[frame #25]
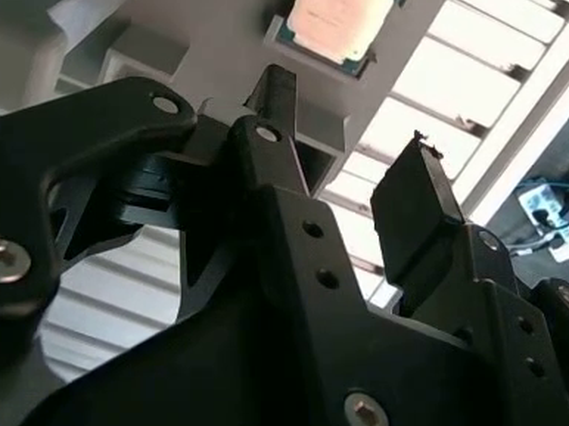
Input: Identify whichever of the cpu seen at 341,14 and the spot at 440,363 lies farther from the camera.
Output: cpu seen at 341,14
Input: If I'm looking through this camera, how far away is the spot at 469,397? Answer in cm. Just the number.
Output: 8.2
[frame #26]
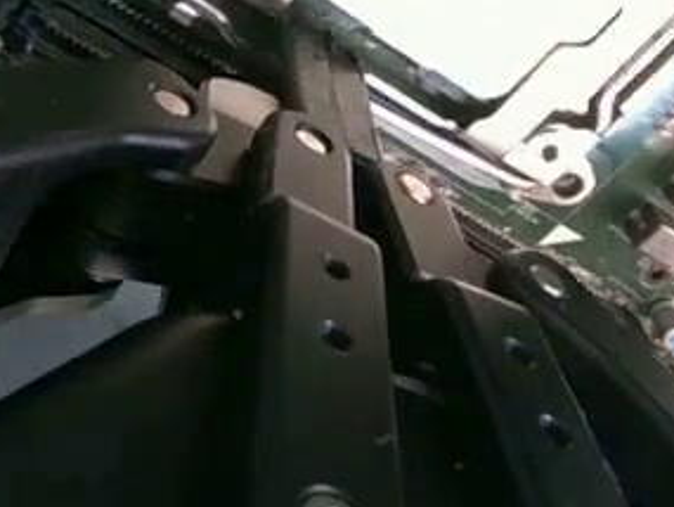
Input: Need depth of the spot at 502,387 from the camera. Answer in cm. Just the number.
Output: 9.0
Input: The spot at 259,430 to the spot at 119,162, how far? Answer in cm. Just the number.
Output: 4.3
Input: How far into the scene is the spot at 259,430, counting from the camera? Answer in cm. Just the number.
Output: 7.0
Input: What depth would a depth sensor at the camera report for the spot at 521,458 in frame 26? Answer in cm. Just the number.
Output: 8.3
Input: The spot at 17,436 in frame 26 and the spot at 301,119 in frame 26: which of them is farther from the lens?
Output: spot at 301,119 in frame 26
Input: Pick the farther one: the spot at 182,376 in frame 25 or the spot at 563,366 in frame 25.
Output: spot at 563,366 in frame 25
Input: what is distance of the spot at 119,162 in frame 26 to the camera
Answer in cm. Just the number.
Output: 10.2
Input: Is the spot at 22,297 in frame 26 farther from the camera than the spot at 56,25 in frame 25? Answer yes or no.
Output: No.
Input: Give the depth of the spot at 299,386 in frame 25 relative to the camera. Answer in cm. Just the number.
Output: 6.6
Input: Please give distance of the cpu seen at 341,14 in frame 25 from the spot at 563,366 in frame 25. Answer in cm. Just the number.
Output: 21.3
